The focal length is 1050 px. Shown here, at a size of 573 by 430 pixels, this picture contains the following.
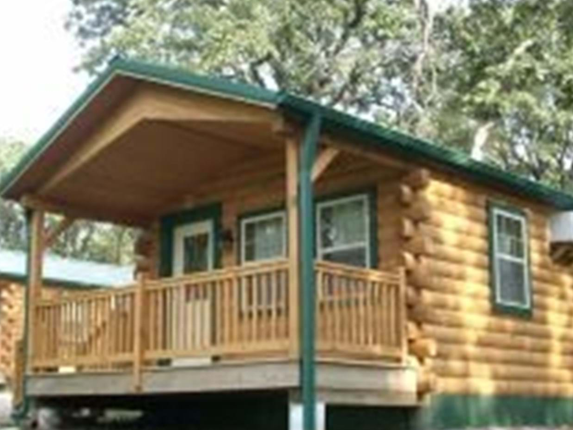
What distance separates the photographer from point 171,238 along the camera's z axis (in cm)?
1665

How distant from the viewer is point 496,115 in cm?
3198

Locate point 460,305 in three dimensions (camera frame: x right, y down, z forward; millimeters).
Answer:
(2239, 1165, 13624)

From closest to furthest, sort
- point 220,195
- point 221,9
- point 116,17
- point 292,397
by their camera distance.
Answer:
point 292,397 < point 220,195 < point 221,9 < point 116,17

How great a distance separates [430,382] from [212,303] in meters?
2.90

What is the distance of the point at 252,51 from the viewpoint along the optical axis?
29441 mm

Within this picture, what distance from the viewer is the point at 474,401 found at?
13635mm

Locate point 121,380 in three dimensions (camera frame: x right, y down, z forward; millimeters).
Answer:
(-2101, 2113, 13304)

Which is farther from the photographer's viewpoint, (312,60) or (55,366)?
(312,60)

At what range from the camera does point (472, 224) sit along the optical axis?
14197mm

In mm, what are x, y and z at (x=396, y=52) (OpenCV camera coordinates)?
(3443, -5088, 33352)

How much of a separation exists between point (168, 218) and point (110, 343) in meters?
3.62

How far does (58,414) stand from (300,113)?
261 inches

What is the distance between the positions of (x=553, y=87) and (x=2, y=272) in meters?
16.6

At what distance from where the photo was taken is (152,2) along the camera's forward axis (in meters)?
30.4

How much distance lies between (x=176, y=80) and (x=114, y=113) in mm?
1714

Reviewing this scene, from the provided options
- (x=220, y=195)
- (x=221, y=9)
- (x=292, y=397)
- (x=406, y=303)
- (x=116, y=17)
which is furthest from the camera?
(x=116, y=17)

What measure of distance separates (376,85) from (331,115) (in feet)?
74.7

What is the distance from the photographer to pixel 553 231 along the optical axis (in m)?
15.8

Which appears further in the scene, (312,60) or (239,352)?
(312,60)

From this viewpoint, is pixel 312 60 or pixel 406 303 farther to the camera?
pixel 312 60

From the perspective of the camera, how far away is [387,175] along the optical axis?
44.2ft

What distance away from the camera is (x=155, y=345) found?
12.9 meters
